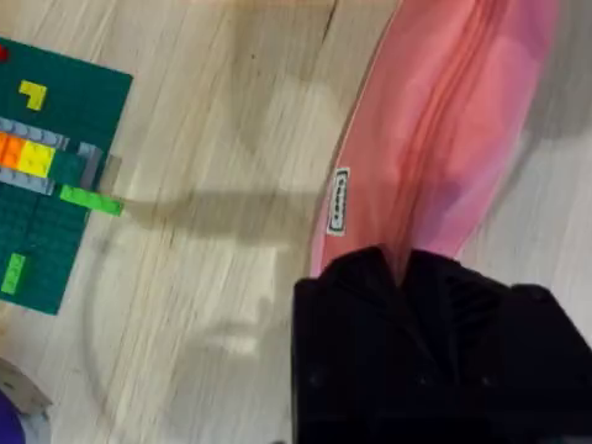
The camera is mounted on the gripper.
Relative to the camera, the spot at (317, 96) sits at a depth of 11 inches.
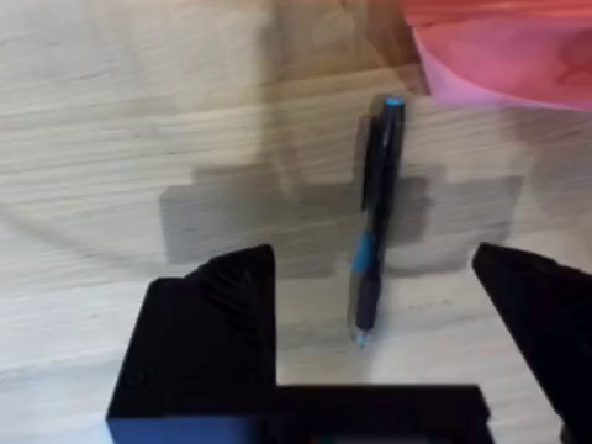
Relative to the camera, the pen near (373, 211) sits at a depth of 9 inches.
